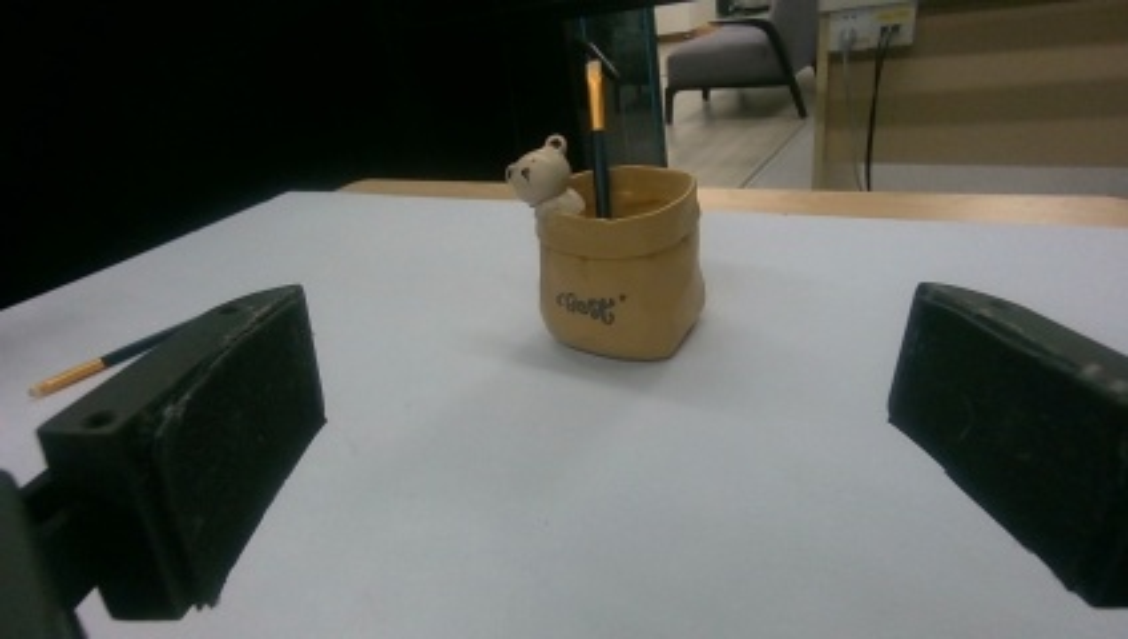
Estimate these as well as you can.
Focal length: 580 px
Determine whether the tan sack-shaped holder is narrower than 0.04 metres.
No.
